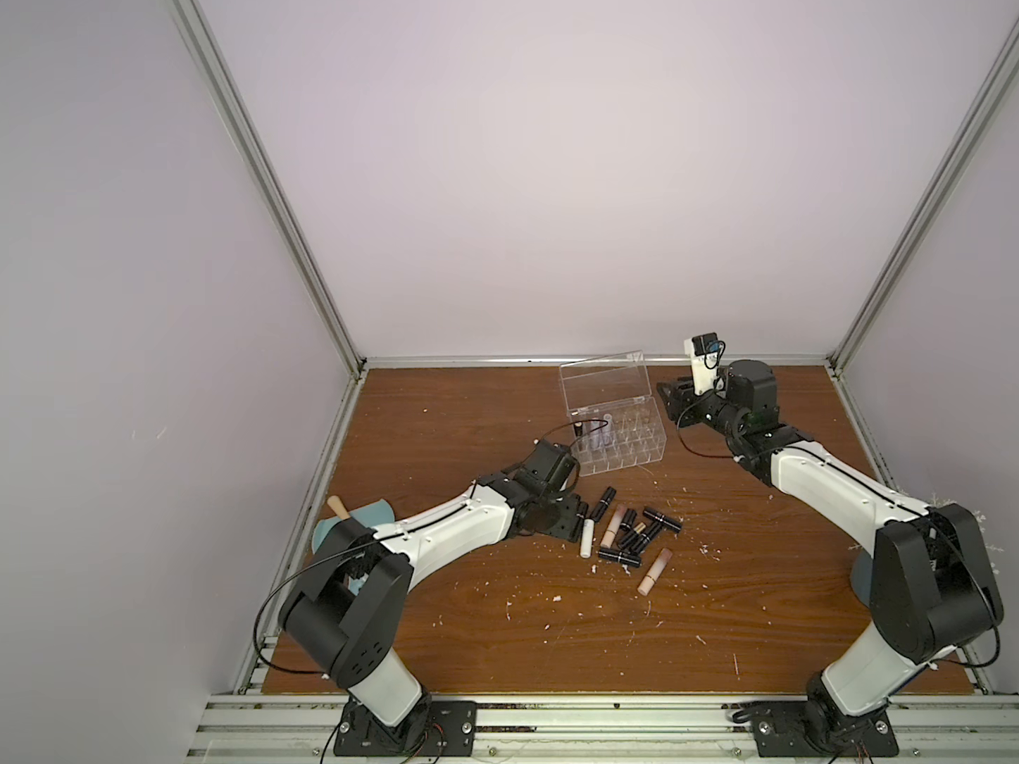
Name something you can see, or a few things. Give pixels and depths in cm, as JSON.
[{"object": "black lipstick", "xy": [609, 494], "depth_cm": 98.7}, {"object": "black lipstick", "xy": [636, 548], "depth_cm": 91.7}, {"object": "white lipstick tube", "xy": [586, 539], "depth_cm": 93.1}]
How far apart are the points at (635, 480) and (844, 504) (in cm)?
51.3
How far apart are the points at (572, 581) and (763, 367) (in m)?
0.483
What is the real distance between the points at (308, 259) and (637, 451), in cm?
77.9
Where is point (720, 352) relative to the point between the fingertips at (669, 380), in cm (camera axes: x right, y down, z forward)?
5.1, -3.6, -12.9
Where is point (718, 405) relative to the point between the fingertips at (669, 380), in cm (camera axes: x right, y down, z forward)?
4.8, 4.5, -13.0
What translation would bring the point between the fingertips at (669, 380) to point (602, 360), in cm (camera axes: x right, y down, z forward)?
-10.8, -4.8, 13.7
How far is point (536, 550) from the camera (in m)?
0.933
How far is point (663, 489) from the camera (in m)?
1.014
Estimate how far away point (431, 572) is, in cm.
53.5
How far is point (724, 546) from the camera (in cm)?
93.2
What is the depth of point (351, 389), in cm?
126.1
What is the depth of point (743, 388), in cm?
69.4
